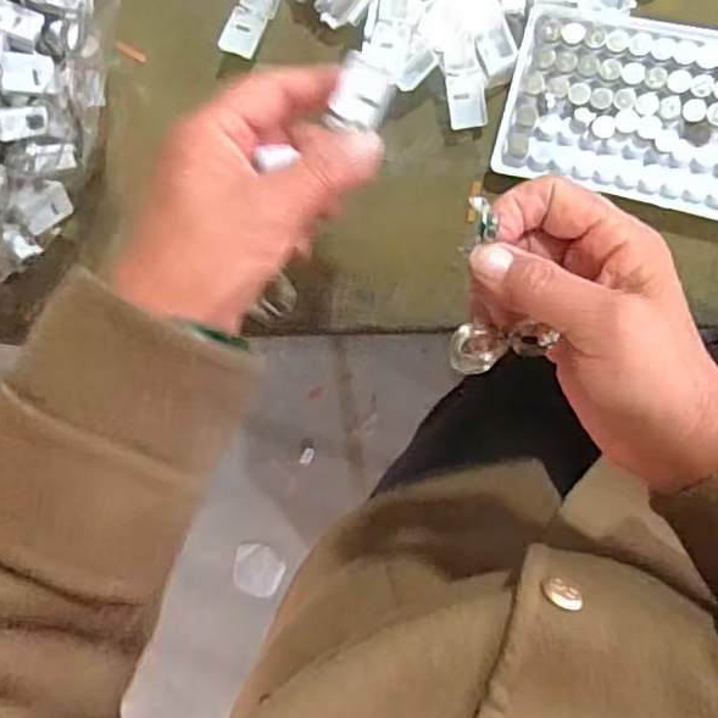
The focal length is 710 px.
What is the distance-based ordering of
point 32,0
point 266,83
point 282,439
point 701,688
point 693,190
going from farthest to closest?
point 282,439 → point 32,0 → point 693,190 → point 266,83 → point 701,688

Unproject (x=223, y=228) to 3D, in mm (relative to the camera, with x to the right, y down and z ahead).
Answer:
(-49, -48, 264)

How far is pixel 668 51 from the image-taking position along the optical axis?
1.130 feet

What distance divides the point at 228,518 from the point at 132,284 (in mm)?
919

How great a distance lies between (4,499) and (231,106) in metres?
0.167

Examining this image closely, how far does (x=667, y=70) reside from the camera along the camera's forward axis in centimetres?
34.4

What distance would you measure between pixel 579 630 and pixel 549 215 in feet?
0.516

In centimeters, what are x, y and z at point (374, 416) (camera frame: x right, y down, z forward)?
(2.7, 8.7, 108.9)

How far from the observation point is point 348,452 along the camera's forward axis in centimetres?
110.4

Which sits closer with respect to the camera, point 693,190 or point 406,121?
point 693,190

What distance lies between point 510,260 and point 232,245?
10.4 cm

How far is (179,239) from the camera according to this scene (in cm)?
26.2

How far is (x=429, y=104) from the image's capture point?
384mm

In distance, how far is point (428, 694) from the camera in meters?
0.247

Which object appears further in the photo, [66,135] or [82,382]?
[66,135]

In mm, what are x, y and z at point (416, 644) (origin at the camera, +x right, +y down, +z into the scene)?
(21, 102, 255)

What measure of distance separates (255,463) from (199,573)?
0.610 feet

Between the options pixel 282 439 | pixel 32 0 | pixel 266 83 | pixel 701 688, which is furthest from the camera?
pixel 282 439

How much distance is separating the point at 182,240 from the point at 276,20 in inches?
8.44

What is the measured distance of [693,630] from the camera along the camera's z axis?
0.879 feet

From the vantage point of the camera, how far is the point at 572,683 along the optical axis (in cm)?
25.0

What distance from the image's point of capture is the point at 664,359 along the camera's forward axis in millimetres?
241
